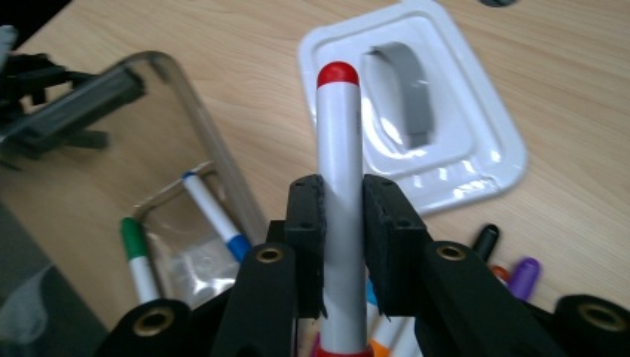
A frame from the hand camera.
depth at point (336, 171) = 10.5 centimeters
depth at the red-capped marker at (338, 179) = 10.5 centimeters
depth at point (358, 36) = 35.9 centimeters
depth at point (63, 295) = 31.2 centimeters
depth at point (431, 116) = 28.1 centimeters
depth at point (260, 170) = 32.5 centimeters
